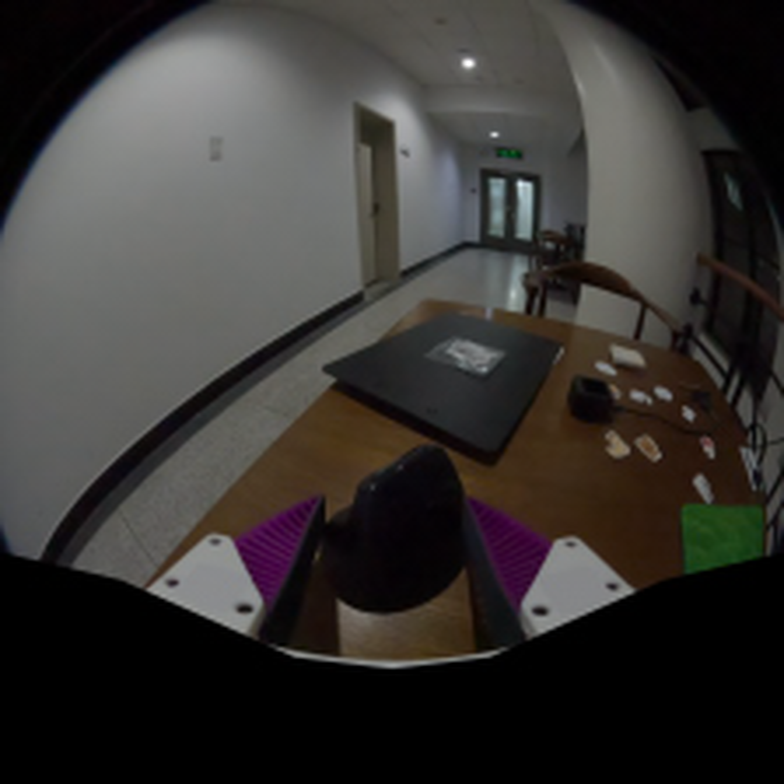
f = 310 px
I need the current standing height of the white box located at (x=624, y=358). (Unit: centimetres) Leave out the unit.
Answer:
2.1
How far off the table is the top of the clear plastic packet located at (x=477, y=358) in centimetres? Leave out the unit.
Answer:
1.7
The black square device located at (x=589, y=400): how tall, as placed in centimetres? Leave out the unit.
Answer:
3.3
